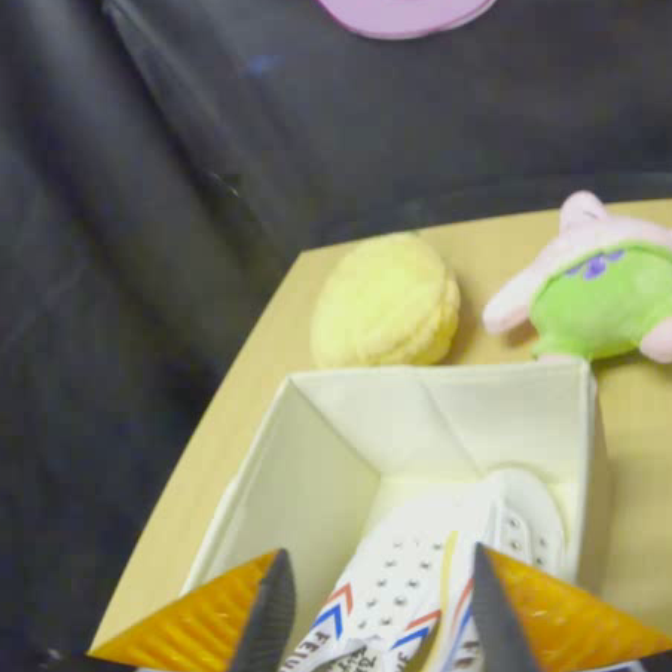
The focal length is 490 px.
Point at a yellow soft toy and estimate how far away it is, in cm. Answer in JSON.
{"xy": [390, 295], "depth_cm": 48.1}
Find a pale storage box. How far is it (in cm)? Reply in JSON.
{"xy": [376, 431], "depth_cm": 34.3}
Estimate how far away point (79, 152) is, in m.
0.659
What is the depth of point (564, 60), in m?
0.537
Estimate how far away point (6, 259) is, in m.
0.582
